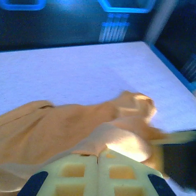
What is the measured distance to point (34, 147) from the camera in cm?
36.7

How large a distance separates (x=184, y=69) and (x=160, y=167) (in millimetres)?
655

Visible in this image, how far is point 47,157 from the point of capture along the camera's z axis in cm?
37.0

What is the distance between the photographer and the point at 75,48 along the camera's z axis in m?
0.68

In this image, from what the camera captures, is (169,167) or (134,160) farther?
(169,167)

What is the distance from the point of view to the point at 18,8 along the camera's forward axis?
1.688 ft

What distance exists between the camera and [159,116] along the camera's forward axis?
0.54 meters

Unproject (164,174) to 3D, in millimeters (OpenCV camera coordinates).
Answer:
(78, 89, 185)

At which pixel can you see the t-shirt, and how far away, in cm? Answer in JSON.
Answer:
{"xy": [46, 126], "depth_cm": 39.7}

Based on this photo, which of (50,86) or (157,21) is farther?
(157,21)

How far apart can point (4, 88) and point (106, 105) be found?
1.054ft

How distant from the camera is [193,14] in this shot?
63.7 centimetres

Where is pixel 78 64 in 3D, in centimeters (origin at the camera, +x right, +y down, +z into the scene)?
(-7.6, -13.0, 62.2)

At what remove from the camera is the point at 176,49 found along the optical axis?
737mm

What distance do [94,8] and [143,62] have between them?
308mm

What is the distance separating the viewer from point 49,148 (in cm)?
37.9

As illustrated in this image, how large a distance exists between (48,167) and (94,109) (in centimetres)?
40.6

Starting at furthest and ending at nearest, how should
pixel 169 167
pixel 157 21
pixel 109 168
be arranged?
pixel 157 21, pixel 169 167, pixel 109 168
